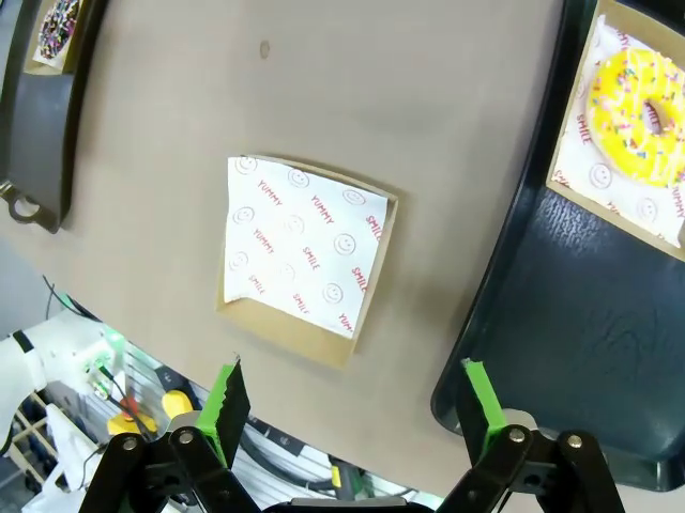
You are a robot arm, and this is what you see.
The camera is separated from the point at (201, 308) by 37 cm.
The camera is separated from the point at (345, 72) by 27 cm.
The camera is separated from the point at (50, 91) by 38 cm.
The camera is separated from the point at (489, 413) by 10 cm.
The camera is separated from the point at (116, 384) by 64 cm.
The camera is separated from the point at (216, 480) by 7 cm.
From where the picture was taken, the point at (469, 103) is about 25 cm away.
